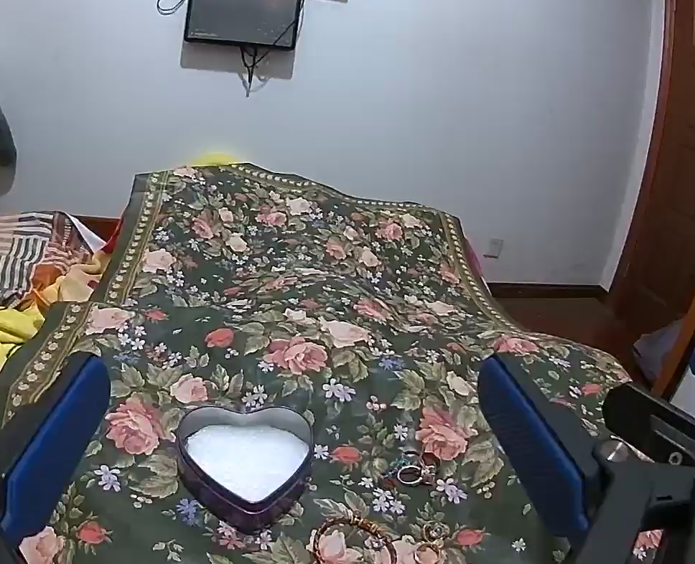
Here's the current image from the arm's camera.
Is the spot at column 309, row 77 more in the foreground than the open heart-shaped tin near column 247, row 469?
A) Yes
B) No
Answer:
B)
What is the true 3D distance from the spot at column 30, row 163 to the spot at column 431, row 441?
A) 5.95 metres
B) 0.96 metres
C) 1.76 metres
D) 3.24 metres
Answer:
C)
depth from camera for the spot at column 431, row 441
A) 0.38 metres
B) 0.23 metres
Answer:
A)
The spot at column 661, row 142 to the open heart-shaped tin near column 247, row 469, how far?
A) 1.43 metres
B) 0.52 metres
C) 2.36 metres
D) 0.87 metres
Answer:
C)
